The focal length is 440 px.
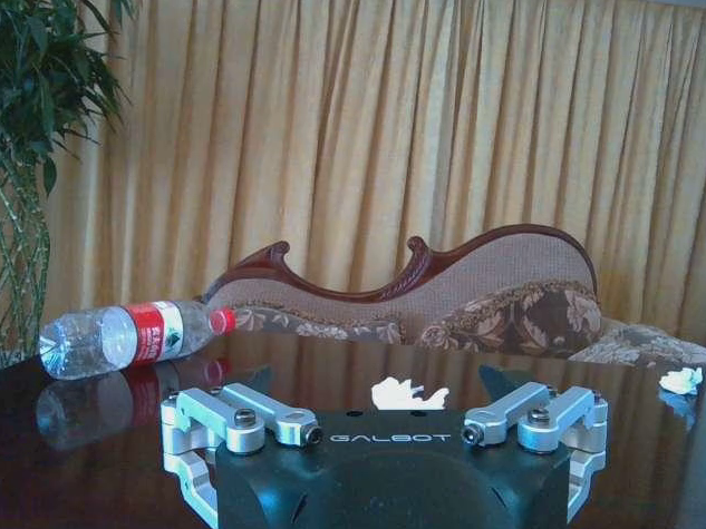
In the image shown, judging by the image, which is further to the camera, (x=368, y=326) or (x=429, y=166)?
(x=429, y=166)

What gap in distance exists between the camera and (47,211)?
2214 mm

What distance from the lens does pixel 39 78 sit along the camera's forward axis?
4.897 feet

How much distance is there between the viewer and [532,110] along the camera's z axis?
2.376 metres

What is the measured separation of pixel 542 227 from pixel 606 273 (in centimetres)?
94.0

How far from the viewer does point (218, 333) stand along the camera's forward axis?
52.8 cm

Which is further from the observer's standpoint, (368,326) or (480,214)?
(480,214)

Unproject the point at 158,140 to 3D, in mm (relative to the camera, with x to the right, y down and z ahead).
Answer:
(-987, -630, 2243)

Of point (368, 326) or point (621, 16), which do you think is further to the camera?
point (621, 16)

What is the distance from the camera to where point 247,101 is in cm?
226.4

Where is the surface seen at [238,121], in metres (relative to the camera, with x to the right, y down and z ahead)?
(-0.588, -0.732, 2.266)

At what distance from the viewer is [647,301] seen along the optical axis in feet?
8.141

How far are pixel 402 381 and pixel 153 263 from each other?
83.72 inches

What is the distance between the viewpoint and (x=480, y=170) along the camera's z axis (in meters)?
2.358

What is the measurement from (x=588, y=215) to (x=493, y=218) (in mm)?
522

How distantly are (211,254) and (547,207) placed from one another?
183.6 cm

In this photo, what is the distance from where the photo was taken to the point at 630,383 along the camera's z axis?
0.559 metres

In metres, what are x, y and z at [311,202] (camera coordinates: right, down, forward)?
(-0.212, -0.323, 2.287)

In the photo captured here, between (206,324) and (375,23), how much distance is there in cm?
221.9

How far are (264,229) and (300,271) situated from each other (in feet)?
0.974

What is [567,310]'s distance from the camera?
5.209ft
